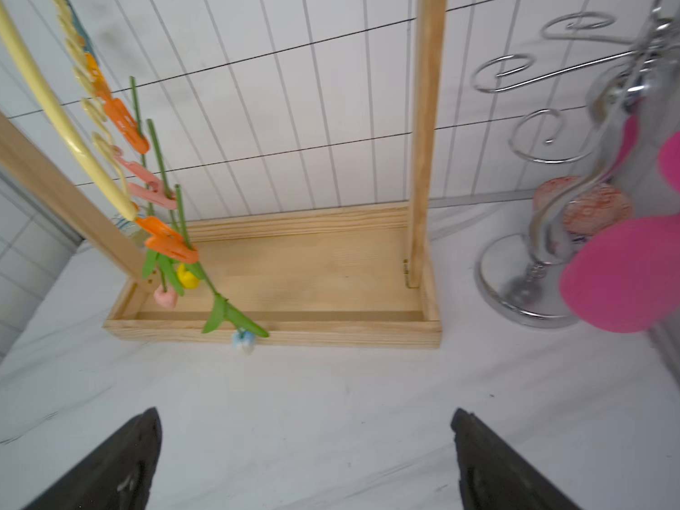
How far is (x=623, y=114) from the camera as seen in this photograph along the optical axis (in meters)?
0.290

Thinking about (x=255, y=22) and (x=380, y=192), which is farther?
(x=380, y=192)

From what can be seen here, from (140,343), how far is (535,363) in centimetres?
64.0

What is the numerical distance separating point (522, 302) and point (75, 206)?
684mm

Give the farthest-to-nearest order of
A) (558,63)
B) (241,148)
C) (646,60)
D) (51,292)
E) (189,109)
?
(51,292) > (241,148) > (189,109) > (558,63) > (646,60)

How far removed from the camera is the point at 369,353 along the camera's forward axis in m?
0.467

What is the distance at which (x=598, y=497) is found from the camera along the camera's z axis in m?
0.351

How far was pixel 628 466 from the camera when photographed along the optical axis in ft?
1.192

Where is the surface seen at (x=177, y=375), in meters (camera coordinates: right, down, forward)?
(-0.278, 0.191, 0.484)

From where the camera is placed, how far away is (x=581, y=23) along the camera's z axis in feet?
1.379

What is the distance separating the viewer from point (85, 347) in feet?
1.779

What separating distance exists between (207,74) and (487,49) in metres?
0.422

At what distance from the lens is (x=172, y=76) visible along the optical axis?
0.486m

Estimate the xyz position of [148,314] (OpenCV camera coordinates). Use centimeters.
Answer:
(-38.0, 11.0, 55.9)

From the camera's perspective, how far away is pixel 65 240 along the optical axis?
747 millimetres

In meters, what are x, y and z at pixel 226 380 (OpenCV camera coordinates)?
(-0.185, 0.188, 0.470)

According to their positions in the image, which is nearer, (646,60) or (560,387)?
(646,60)

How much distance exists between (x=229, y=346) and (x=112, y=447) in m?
0.466

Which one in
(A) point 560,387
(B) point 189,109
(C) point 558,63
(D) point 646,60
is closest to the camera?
(D) point 646,60

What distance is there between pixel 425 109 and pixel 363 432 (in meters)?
0.364

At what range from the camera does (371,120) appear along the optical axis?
1.767ft

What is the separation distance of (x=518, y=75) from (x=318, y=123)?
0.301m

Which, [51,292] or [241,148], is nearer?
[241,148]
